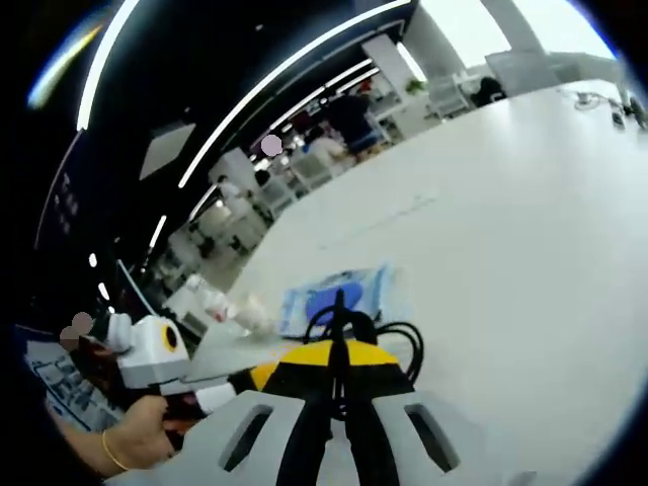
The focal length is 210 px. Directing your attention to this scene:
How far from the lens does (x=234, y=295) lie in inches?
26.82

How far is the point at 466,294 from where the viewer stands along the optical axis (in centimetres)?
21.0

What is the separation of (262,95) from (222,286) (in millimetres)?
4361

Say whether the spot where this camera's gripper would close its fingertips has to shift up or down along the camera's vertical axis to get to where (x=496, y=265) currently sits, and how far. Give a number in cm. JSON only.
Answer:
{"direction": "up", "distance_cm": 3.3}

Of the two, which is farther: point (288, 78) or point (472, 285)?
point (288, 78)

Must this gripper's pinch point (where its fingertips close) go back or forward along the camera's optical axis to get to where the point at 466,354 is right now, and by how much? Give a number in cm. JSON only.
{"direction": "forward", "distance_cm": 3.3}

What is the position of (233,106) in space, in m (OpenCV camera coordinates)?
(-1.943, -2.688, 3.127)

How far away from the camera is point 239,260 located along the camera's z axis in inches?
169.61

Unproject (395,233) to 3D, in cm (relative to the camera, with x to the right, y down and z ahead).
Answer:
(11.2, -2.6, 38.8)

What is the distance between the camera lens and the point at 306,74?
4011 millimetres

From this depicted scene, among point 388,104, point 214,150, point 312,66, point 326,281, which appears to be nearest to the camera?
point 326,281

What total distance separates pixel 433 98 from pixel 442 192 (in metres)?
2.848

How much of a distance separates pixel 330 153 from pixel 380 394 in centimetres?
264.2

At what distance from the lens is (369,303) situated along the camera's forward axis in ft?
0.914

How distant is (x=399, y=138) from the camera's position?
8.693ft

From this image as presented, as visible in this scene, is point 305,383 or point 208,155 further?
point 208,155

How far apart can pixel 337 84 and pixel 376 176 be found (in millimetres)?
5381

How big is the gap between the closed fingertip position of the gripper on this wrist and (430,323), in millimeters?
133

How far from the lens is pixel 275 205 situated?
10.012ft

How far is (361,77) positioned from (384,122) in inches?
117.90

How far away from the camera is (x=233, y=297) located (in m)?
0.668

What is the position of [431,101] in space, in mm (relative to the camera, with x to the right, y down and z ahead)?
(1313, -1976, 2208)

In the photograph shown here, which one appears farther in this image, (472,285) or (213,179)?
(213,179)

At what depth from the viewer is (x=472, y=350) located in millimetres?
159

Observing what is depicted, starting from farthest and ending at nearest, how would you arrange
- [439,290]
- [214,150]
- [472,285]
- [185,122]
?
[214,150] → [185,122] → [439,290] → [472,285]

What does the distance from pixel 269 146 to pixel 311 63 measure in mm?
2577

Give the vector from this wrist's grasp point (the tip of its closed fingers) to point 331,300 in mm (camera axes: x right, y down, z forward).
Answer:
(-17, 29, 207)
